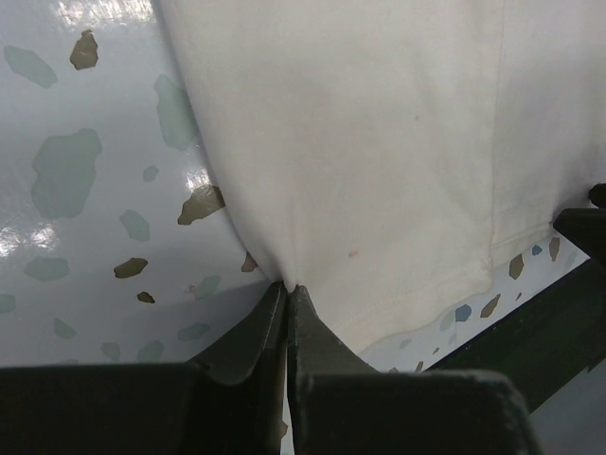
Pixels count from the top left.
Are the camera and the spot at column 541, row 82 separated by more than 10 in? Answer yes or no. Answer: no
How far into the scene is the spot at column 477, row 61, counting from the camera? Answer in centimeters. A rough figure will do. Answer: 16 cm
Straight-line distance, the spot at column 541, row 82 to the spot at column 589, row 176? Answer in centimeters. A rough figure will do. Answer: 9 cm
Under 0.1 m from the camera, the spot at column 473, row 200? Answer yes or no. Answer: no
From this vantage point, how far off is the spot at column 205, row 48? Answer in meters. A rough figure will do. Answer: 0.11 m
